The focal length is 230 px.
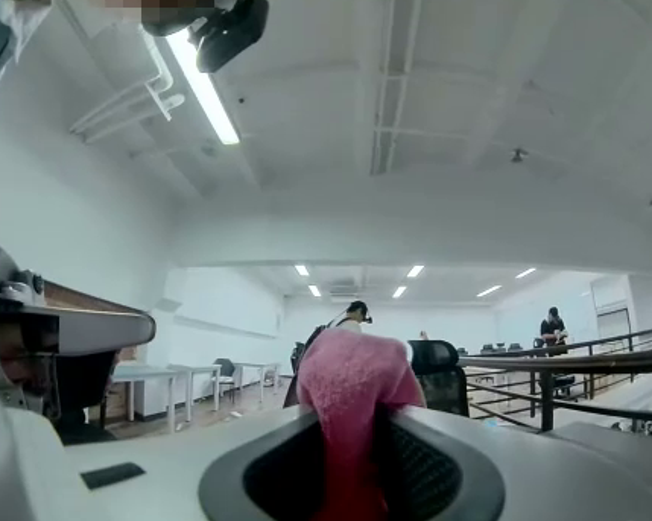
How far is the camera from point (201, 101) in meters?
1.598

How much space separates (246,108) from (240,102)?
0.313 ft

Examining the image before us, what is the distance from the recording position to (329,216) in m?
2.917

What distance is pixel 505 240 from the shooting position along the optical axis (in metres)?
2.568

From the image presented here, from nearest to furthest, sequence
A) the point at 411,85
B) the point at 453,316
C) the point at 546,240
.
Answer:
1. the point at 411,85
2. the point at 546,240
3. the point at 453,316

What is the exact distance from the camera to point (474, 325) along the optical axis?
4886 millimetres

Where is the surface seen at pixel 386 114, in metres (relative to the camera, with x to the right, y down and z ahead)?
(0.608, -1.587, 2.237)

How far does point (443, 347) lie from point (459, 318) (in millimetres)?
4846

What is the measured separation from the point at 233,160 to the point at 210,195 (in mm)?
715

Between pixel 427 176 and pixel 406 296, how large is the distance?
3245mm

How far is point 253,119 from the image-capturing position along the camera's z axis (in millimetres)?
2374

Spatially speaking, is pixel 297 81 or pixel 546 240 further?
pixel 546 240

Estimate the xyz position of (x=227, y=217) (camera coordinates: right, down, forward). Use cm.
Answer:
(-135.7, -59.6, 309.7)

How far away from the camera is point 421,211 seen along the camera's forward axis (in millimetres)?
2801

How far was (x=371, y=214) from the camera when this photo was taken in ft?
9.381

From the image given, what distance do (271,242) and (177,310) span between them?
1778mm

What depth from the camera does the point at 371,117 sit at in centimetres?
221.7

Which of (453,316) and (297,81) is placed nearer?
(297,81)

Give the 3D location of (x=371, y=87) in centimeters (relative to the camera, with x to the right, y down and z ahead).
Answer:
(38.0, -164.5, 190.2)

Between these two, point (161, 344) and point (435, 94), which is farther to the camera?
point (161, 344)

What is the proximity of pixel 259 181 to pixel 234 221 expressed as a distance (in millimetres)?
620

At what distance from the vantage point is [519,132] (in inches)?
84.74

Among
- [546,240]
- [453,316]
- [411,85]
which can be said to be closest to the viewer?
[411,85]
